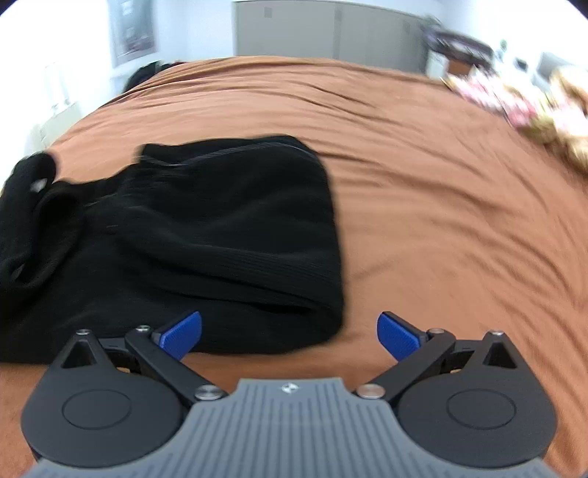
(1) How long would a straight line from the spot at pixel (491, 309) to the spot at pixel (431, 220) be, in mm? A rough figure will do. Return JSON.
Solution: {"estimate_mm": 120}
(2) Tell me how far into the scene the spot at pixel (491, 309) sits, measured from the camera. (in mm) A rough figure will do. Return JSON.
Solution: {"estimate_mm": 202}
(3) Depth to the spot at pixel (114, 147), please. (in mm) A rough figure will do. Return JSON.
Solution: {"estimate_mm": 414}
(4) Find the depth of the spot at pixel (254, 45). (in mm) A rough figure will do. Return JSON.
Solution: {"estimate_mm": 2667}
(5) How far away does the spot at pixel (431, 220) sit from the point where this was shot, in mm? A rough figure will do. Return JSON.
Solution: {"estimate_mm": 279}
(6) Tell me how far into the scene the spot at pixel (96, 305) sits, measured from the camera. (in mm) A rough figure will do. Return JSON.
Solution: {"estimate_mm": 165}
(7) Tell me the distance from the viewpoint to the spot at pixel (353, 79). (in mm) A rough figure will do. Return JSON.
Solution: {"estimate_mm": 757}
